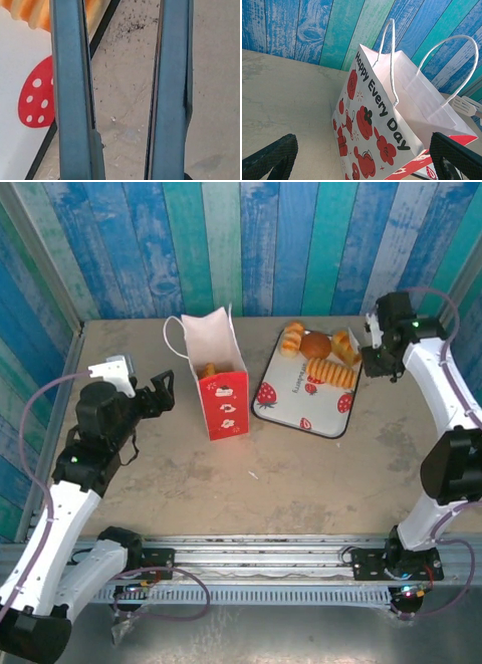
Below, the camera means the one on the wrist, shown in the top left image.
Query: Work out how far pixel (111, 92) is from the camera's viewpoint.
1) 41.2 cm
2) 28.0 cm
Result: 2) 28.0 cm
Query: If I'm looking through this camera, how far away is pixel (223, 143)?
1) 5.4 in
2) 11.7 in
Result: 2) 11.7 in
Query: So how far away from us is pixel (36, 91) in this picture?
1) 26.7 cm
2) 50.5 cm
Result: 1) 26.7 cm
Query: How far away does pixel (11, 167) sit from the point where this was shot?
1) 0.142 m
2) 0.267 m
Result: 2) 0.267 m
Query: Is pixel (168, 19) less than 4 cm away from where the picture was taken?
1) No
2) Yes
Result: 1) No
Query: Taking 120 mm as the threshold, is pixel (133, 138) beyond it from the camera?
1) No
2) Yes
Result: 2) Yes
